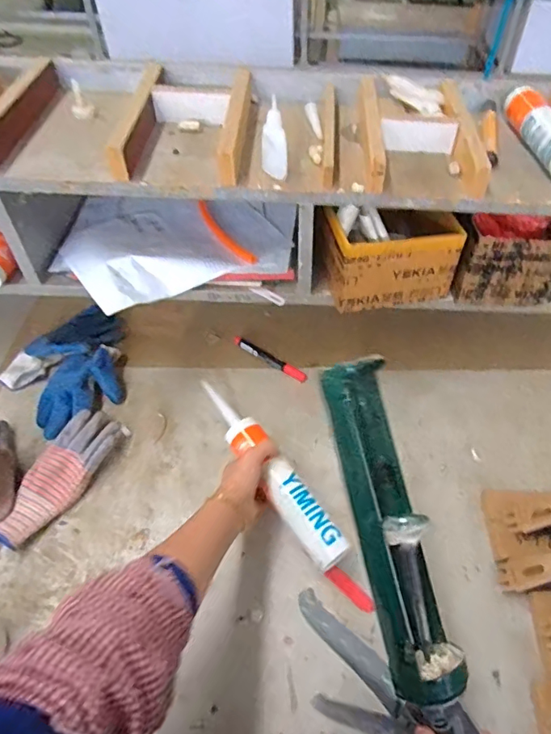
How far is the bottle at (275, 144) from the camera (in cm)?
57.8
